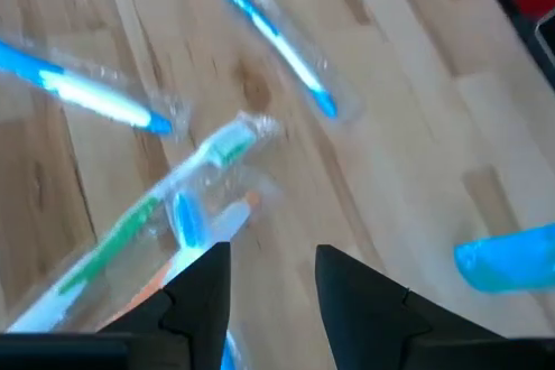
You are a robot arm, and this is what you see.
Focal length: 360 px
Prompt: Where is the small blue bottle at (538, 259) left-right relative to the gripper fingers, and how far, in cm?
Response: Right: 13.5 centimeters.

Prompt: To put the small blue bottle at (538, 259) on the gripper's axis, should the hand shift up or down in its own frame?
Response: Down.

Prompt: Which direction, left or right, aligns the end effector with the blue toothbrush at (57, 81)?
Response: Left.

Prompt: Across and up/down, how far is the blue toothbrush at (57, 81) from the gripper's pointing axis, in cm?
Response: Left: 10.6 centimeters / up: 5.1 centimeters.

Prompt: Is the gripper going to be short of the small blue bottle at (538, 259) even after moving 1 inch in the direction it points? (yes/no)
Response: Yes.

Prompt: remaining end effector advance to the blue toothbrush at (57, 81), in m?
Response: 0.100 meters.

